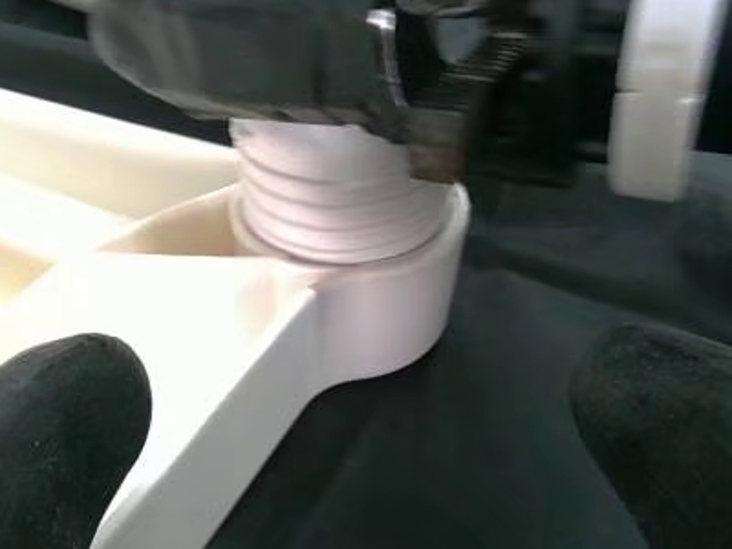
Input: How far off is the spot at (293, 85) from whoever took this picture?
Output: roughly 11.2 cm
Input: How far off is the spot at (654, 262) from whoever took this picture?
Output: roughly 21.4 cm
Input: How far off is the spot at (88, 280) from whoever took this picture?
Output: roughly 15.8 cm
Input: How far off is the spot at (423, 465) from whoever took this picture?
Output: roughly 15.8 cm
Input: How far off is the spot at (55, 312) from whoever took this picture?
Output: roughly 15.1 cm
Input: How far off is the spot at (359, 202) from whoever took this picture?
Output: roughly 15.1 cm
